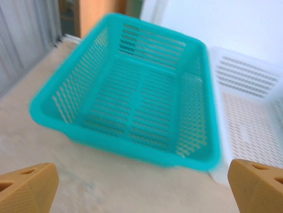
Operator: My fingers vs the teal basket at [132, 97]: how far apart, left to right? [inches]
Robot: Left by 0.7 in.
Operator: From the fingertips, how far forward (along the gripper axis) is the teal basket at [132, 97]? [inches]
Robot: About 11.8 in.
